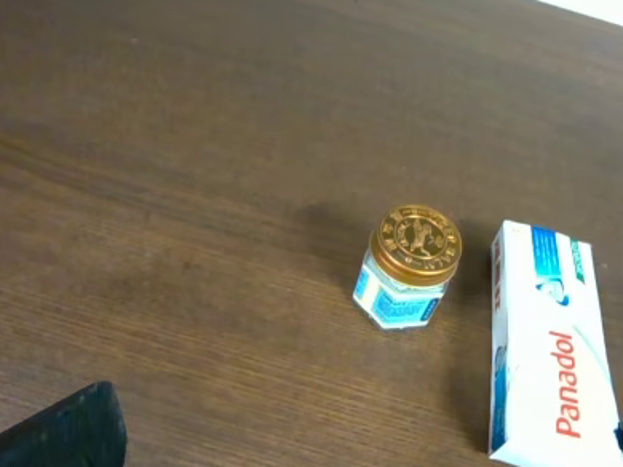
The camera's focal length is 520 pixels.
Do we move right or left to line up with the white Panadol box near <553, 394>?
right
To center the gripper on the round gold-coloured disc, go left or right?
right
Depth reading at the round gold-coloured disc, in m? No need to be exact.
approximately 0.22m
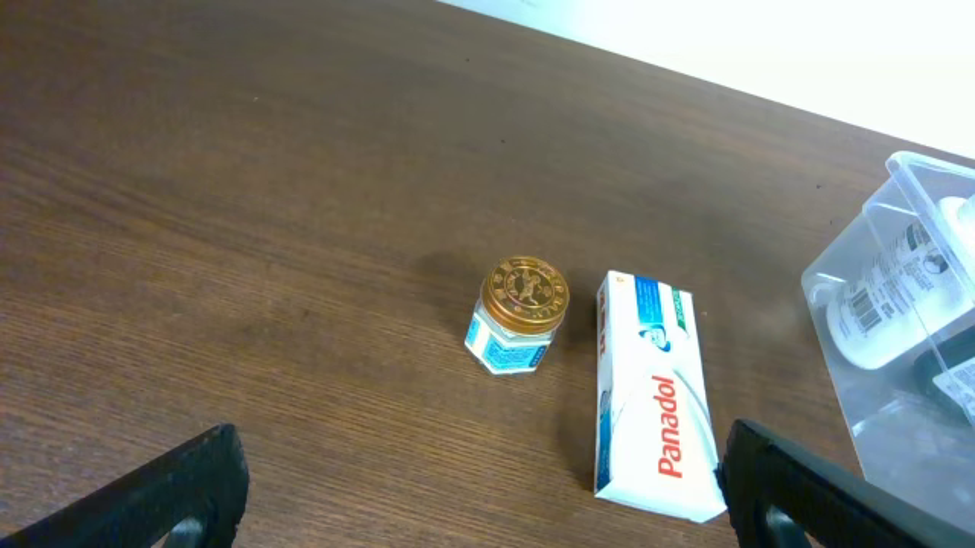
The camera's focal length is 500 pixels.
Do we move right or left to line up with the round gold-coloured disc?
right
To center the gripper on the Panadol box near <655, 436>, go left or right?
right
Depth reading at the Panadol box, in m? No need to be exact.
approximately 0.22m
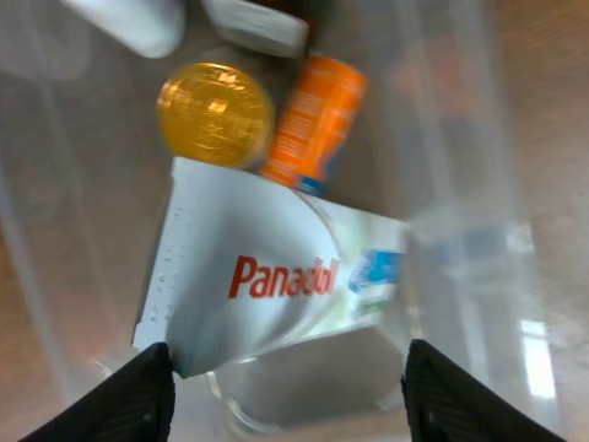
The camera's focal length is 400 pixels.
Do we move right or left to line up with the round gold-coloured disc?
left
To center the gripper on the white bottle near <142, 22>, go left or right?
left
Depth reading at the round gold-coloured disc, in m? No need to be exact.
approximately 0.14m
